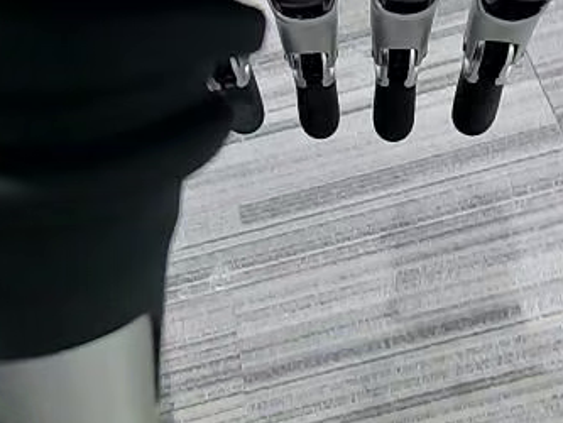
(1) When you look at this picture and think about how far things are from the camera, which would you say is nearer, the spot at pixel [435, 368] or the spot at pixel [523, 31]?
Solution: The spot at pixel [523, 31]
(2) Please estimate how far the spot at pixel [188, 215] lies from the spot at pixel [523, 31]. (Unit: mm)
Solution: 604 millimeters
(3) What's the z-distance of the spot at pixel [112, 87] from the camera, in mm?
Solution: 54 millimeters
